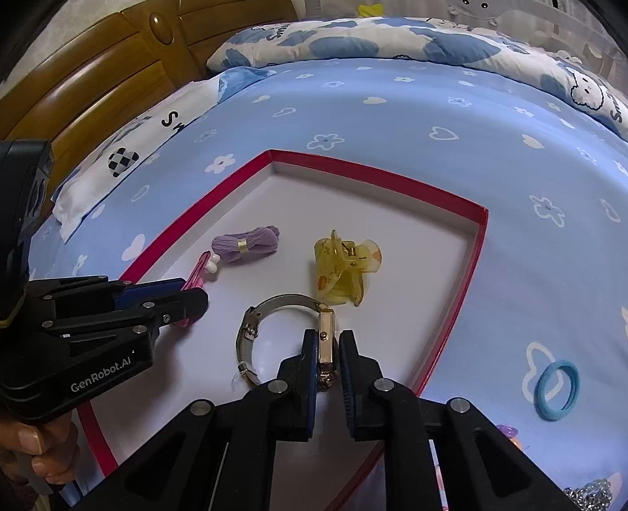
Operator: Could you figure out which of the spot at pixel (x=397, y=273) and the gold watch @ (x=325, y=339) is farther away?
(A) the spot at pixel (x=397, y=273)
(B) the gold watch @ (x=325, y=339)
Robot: A
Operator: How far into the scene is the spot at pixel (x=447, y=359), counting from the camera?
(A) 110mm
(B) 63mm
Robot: A
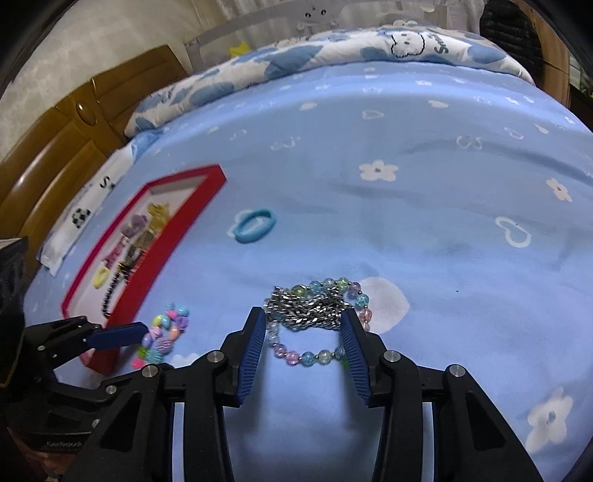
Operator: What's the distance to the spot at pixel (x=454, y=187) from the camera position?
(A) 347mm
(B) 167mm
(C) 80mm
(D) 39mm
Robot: B
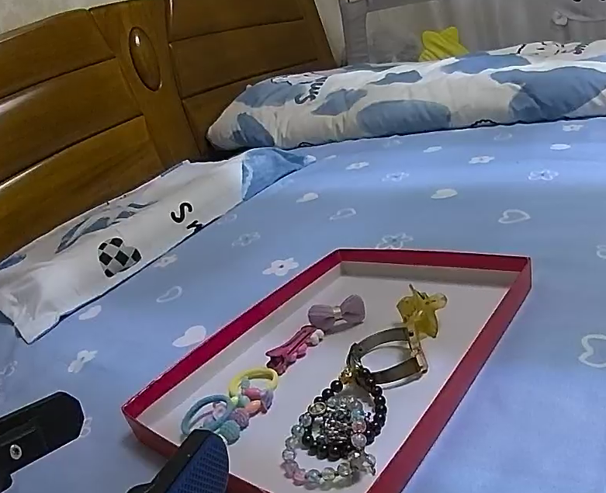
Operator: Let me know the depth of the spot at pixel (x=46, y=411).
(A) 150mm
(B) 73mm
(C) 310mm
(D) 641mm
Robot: A
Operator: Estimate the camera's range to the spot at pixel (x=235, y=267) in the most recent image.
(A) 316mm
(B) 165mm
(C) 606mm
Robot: C
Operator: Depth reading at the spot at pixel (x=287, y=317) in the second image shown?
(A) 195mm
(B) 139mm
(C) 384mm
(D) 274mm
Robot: B
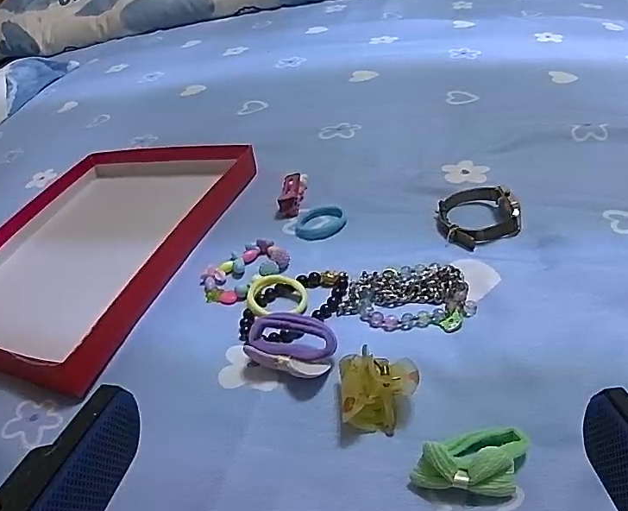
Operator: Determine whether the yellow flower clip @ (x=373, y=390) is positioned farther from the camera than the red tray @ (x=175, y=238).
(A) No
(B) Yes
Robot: A
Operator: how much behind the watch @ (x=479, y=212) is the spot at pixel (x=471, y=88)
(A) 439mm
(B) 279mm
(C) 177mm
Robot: C
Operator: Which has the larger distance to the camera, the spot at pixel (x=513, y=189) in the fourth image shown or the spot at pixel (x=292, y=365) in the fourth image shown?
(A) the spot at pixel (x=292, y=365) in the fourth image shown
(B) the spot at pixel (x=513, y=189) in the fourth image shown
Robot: B
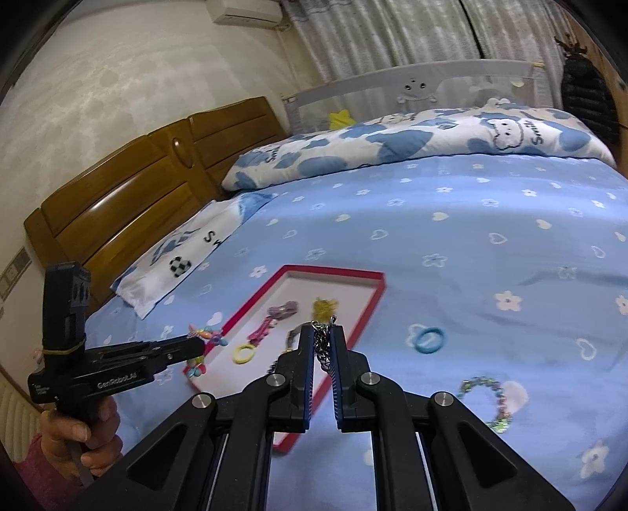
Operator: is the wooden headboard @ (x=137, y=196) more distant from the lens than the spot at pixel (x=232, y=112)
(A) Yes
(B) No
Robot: B
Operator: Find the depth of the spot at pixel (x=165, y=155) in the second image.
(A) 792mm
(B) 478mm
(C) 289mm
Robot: B
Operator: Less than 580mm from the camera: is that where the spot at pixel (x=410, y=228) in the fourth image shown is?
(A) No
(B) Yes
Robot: B
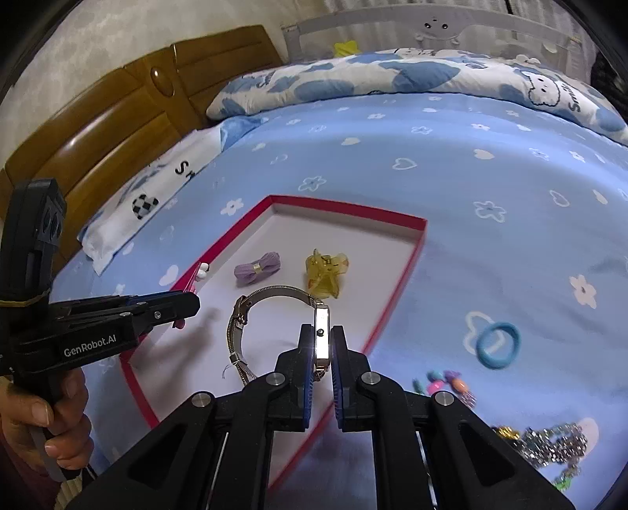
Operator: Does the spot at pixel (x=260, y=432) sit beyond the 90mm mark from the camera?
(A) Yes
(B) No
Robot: B
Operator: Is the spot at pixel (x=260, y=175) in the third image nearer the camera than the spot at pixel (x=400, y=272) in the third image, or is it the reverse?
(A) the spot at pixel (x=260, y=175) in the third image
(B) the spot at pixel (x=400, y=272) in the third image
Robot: B
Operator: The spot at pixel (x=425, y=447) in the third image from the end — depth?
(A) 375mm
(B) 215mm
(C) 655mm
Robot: B
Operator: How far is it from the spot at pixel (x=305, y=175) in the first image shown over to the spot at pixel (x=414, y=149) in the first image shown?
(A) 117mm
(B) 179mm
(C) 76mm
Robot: A
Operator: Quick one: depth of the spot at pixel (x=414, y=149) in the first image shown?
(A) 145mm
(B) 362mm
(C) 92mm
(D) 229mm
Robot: D
